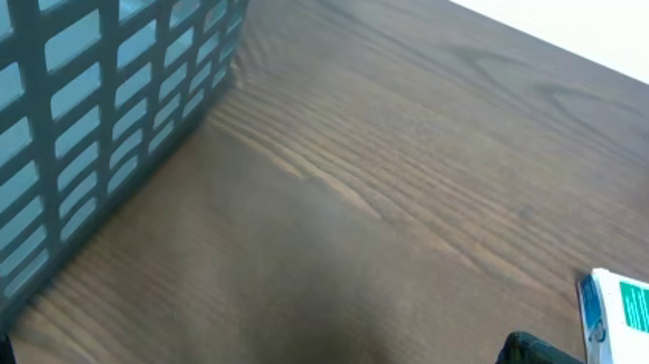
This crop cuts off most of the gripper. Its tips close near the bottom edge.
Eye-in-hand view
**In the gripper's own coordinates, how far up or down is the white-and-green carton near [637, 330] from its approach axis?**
13.8 centimeters down.

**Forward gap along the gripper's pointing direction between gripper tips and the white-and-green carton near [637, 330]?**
15.8 centimeters.

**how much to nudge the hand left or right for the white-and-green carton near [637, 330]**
23.1 centimeters right.

